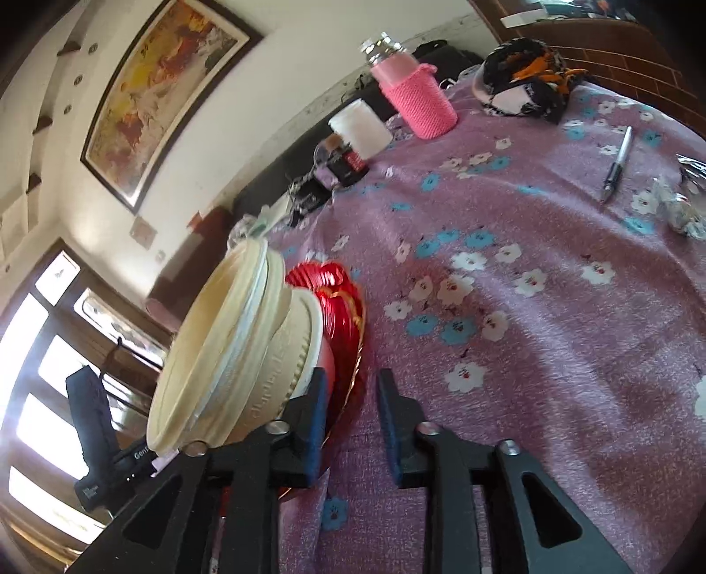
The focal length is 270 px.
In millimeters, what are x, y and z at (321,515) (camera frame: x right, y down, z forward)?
(-16, 126, 126)

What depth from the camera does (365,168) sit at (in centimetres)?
43.0

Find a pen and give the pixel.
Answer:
(617, 164)

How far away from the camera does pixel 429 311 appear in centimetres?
17.3

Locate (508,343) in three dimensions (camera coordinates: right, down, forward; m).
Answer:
(0.084, 0.020, 0.123)

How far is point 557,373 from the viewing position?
95mm

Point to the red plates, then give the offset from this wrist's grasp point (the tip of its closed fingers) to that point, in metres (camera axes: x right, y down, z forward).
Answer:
(339, 300), offset (-0.006, -0.039, 0.042)

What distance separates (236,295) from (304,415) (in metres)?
0.05

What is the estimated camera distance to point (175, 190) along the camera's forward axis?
69.80 inches

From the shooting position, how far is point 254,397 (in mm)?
105

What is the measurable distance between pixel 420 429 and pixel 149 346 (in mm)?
3679

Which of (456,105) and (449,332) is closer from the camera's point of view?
(449,332)

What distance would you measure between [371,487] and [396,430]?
0.07 metres

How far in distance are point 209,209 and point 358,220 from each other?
204.1cm

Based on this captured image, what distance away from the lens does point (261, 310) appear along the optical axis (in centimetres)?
11.0

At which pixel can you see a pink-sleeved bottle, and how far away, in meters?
(414,95), 0.296 meters

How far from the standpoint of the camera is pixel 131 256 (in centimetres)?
225.7

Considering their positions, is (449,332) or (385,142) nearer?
(449,332)

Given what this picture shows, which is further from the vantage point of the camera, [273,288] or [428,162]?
[428,162]

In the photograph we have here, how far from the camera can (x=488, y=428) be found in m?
0.10
